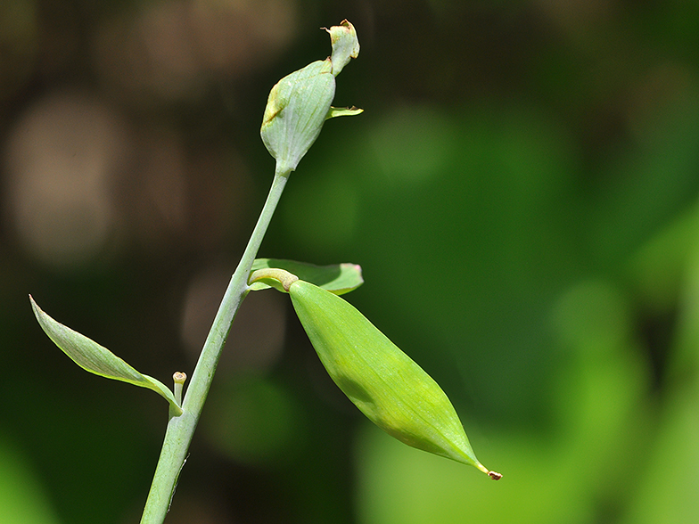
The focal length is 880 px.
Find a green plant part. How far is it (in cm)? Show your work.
Location: (380, 376)
Edges: (285, 280), (496, 479)
Size in the image = √((496 − 285)² + (479 − 280)²) = 290 px
Real size ≈ 3.0 cm
Depth = focal length × real size / size in the image = 880 × 3.0 / 290 = 9.1 cm
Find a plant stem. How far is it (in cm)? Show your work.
Location: (205, 370)
Edges: (146, 522), (280, 175)
Size in the image = √((280 − 146)² + (522 − 175)²) = 372 px
Real size ≈ 3.9 cm
Depth = focal length × real size / size in the image = 880 × 3.9 / 372 = 9.2 cm
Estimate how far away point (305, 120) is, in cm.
9.5
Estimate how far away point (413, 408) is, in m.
0.09
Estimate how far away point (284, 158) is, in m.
0.10
